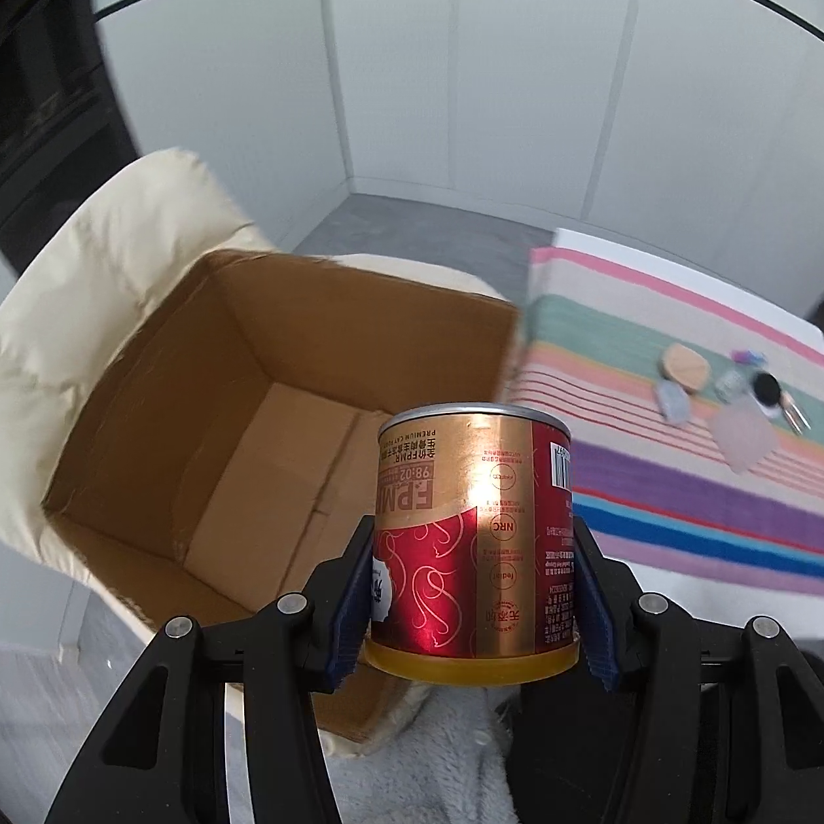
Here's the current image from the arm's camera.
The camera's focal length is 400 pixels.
farther object (the gold-lidded red jar | the striped cloth)	striped cloth
the gold-lidded red jar width, estimated (centimeters)	4.8
the brown cardboard box near <218, 462> camera range (centimeters)	40.3
the brown cardboard box near <218, 462> distance from the gold-lidded red jar near <473, 521> (centimeters)	43.3
